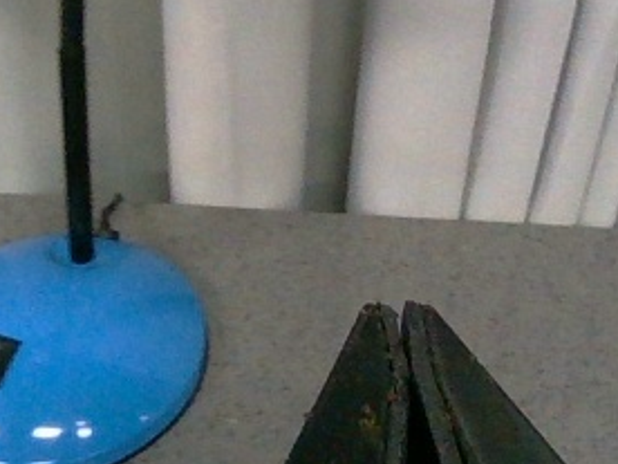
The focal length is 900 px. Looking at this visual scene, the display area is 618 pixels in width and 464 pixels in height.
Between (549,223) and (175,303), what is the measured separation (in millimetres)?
216

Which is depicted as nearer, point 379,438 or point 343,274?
point 379,438

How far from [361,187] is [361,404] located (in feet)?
1.392

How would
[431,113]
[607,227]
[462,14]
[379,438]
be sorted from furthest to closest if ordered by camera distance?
[607,227], [431,113], [462,14], [379,438]

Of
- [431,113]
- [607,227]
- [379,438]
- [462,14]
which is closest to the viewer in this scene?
[379,438]

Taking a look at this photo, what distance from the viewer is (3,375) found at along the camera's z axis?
14.29 inches

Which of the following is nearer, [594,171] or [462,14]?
[462,14]

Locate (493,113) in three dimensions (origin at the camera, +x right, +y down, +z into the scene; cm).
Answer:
(9.4, -6.1, 45.2)

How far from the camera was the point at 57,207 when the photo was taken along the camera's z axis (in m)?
0.497

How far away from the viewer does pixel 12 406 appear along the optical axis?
361mm

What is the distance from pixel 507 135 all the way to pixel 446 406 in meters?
0.393

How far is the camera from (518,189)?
485 mm

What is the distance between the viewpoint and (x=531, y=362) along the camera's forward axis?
16.53 inches

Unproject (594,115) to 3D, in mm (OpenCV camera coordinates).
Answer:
(145, -59, 449)

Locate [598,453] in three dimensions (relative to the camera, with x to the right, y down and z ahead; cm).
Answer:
(12.0, 9.1, 38.1)

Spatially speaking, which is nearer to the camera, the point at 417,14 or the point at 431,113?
the point at 417,14

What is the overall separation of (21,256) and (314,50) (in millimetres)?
178

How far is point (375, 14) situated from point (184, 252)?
0.158 meters

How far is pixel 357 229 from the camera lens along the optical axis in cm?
49.1

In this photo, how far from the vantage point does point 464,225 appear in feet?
1.630

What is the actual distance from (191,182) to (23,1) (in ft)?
0.434

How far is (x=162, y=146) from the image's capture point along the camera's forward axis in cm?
50.4

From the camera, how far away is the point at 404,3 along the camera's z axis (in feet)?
1.357
